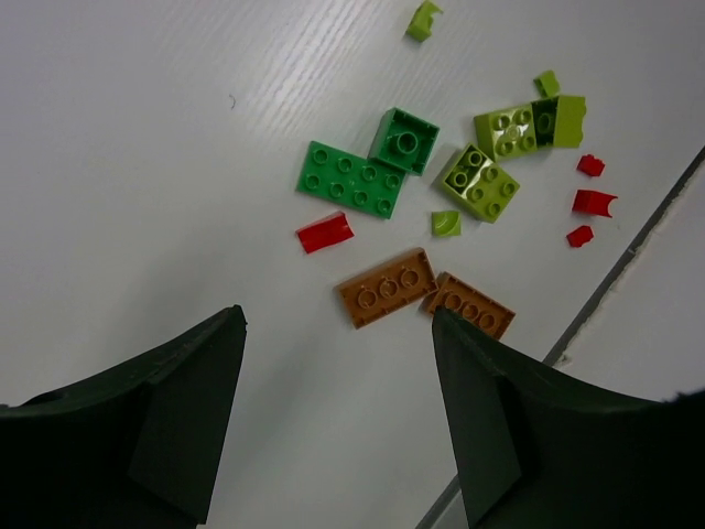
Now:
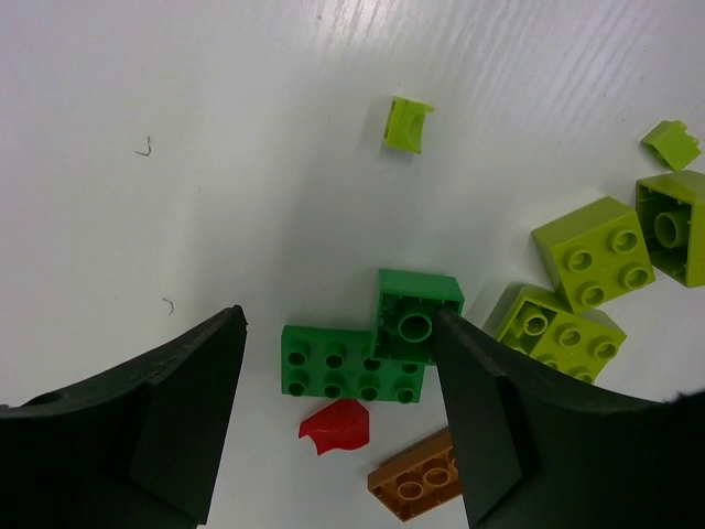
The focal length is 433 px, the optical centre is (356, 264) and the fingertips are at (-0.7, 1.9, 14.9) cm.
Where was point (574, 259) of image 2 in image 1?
[500, 121]
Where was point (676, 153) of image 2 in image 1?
[550, 86]
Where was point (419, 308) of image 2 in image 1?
[411, 129]
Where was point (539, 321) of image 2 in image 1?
[477, 156]
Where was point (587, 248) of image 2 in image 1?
[507, 114]
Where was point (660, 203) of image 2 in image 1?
[542, 108]
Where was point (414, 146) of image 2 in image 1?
[428, 30]
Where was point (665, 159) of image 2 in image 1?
[545, 90]
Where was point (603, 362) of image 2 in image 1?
[507, 200]
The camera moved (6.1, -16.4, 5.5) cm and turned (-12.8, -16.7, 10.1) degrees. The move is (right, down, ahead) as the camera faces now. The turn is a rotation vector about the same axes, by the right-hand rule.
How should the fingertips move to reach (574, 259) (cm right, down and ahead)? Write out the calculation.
In image 1: (500, 121)
Lens distortion: small
Corrected for the turn = (500, 121) rotated by (12.8, 16.7, -10.1) degrees = (643, -77)
Disparity in y = -77 - 259 = -336 px
Pixels from centre = -77 - 264 = -341 px
Depth = (focal length * move down - pixels from centre * move ahead) / disparity = (433 * (-16.4) - (-341) * 5.5) / (-336) = (-7101.2 - (-1875.5)) / (-336) = -5225.7 / (-336) = 15.6 cm
Right of the camera = (x - centre x) * depth / focal length = (574 - 356) * 15.6 / 433 = 7.9 cm
Down from the camera = (y - centre y) * depth / focal length = (259 - 264) * 15.6 / 433 = -0.2 cm
Offset = (right, down, depth) - fingertips = (7.9, -0.2, 15.6) - (-0.7, 1.9, 14.9) = (8.6, -2.1, 0.7) cm
Is that point where the fingertips would close? no
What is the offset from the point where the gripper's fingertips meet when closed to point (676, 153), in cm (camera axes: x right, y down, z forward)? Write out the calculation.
In image 1: (550, 86)
Lens distortion: small
Corrected for the turn = (550, 86) rotated by (12.8, 16.7, -10.1) degrees = (719, -157)
Disparity in y = -157 - 153 = -310 px
Pixels from centre = -157 - 264 = -421 px
Depth = (focal length * move down - pixels from centre * move ahead) / disparity = (433 * (-16.4) - (-421) * 5.5) / (-310) = (-7101.2 - (-2315.5)) / (-310) = -4785.7 / (-310) = 15.4 cm
Right of the camera = (x - centre x) * depth / focal length = (676 - 356) * 15.4 / 433 = 11.4 cm
Down from the camera = (y - centre y) * depth / focal length = (153 - 264) * 15.4 / 433 = -3.9 cm
Offset = (right, down, depth) - fingertips = (11.4, -3.9, 15.4) - (-0.7, 1.9, 14.9) = (12.1, -5.8, 0.5) cm
Is that point where the fingertips would close? no
